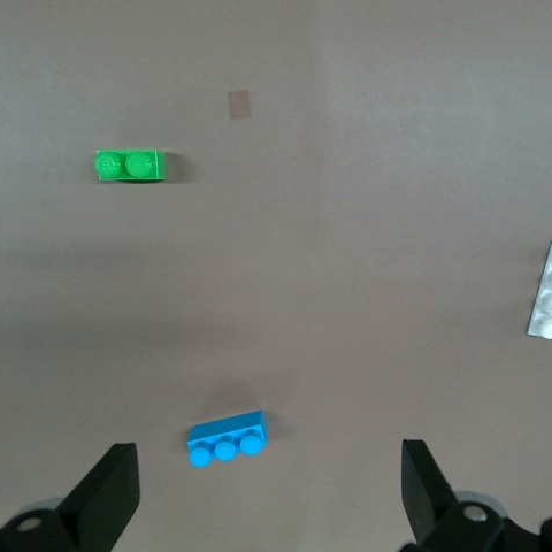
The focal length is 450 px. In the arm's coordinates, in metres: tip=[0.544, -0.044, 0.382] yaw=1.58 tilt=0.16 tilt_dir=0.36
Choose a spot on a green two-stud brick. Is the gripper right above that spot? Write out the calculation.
Green two-stud brick: at (142, 166)
Spot straight below the gripper: (273, 256)
Error right in the picture: about -0.132 m
Error up in the picture: about 0.108 m
Picture right, in the arm's axes = (cos(yaw), sin(yaw)) = (cos(1.58), sin(1.58)) = (-0.009, 1.000)
Picture up, in the arm's axes = (-sin(yaw), cos(yaw)) = (-1.000, -0.009)
Move = error right * picture right + error up * picture up = -0.132 * (-0.009, 1.000) + 0.108 * (-1.000, -0.009) = (-0.107, -0.133) m
Goal = tip + move = (0.544, -0.044) + (-0.107, -0.133) = (0.437, -0.177) m
Distance to move = sqrt((-0.107)^2 + (-0.133)^2) = 0.171 m
Lined up (within 0.02 m)? 0.171 >= 0.02, so no
